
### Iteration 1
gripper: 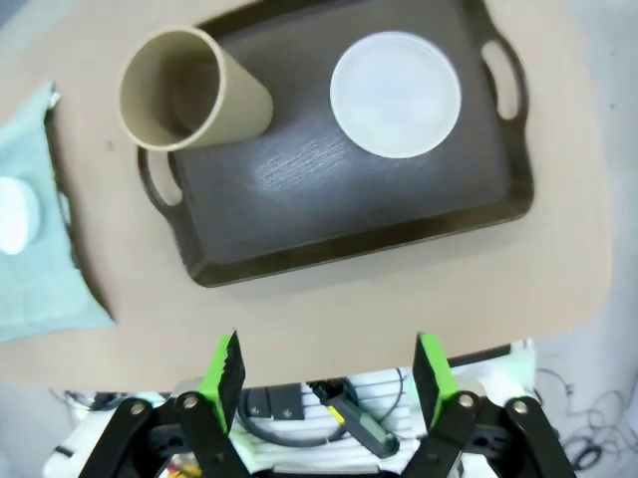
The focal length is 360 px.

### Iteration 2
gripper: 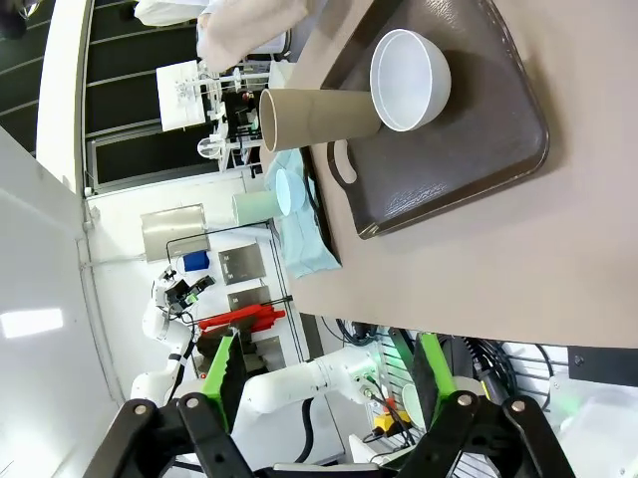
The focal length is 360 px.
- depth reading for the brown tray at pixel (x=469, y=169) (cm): 36.6
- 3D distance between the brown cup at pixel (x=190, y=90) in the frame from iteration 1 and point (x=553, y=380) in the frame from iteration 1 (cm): 180.3
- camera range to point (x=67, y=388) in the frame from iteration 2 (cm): 258.1
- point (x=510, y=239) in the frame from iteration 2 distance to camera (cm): 33.5
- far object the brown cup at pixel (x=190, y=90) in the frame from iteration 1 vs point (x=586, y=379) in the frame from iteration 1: point (x=586, y=379) in the frame from iteration 1
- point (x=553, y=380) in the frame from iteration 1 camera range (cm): 138.0
